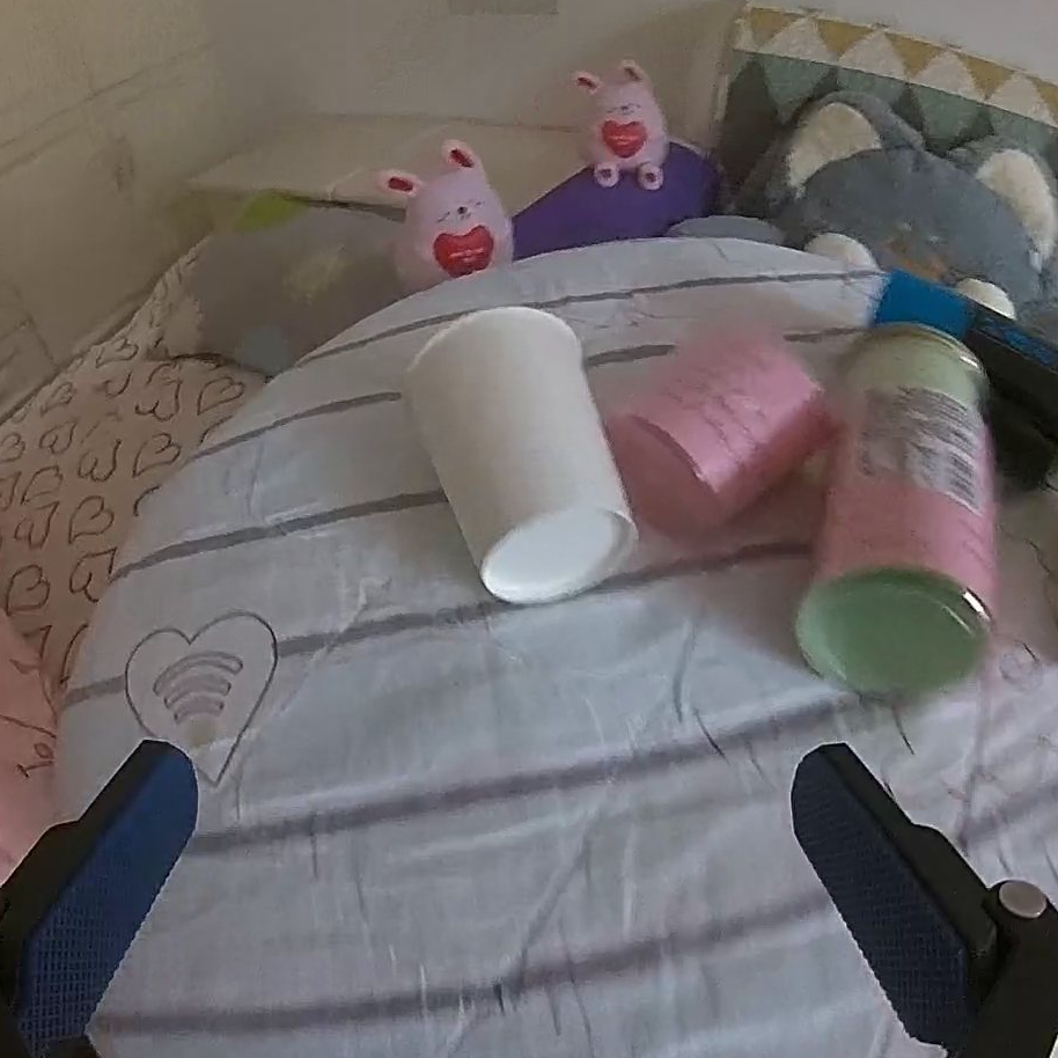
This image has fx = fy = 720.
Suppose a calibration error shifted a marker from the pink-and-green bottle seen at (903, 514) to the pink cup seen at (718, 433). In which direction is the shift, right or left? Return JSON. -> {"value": "left"}
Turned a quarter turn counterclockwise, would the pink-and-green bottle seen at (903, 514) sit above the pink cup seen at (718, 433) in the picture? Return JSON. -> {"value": "yes"}
